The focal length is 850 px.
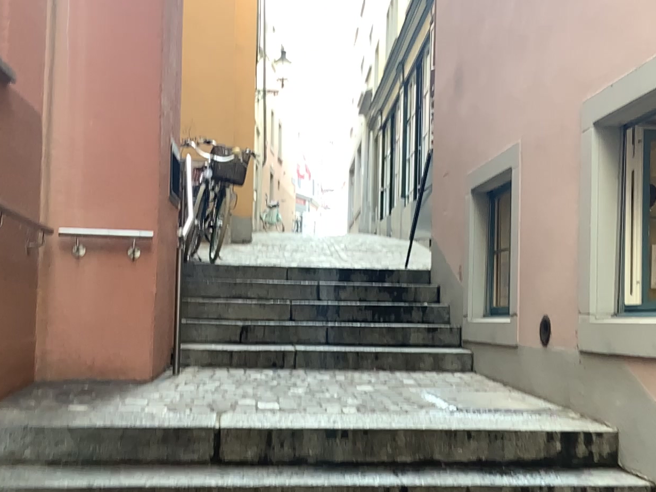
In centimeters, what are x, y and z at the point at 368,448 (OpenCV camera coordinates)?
(17, 86, 360)

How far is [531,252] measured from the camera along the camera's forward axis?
16.0 feet

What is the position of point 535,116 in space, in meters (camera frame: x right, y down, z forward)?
(1.18, -0.73, 4.85)

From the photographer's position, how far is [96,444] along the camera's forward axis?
346cm

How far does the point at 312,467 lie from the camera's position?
3509mm

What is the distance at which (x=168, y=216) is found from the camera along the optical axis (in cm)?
499

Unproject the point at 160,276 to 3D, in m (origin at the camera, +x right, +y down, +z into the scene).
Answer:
(-0.97, 0.18, 4.94)

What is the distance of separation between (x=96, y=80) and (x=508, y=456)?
3027 mm

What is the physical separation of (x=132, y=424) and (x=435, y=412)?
1.39 meters

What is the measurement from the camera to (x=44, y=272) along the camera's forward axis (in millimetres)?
4716

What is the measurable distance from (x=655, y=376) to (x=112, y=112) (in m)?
3.21

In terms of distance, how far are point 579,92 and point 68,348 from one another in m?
3.04

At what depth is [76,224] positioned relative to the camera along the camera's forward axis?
4792mm

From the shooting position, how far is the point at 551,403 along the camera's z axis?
13.9 ft

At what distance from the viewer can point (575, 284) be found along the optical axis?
4238 mm

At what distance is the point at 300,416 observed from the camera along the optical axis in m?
3.85
